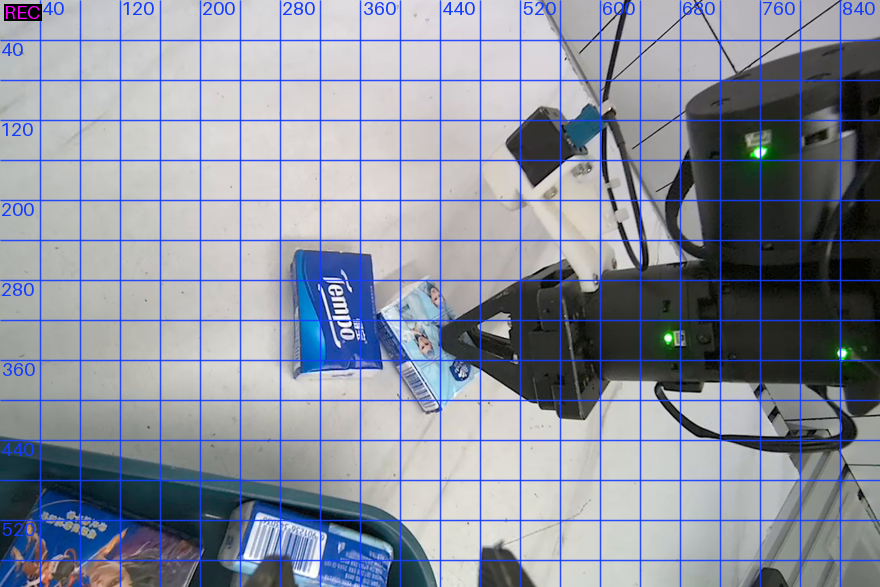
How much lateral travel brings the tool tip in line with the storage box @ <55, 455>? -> For the storage box @ <55, 455>: 0.121 m left.
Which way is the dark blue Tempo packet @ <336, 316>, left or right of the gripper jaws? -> Left, as far as I can tell.
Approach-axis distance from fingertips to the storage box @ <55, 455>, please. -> Looks like 0.067 m.
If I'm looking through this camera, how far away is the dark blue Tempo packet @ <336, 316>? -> Looks like 0.274 m.
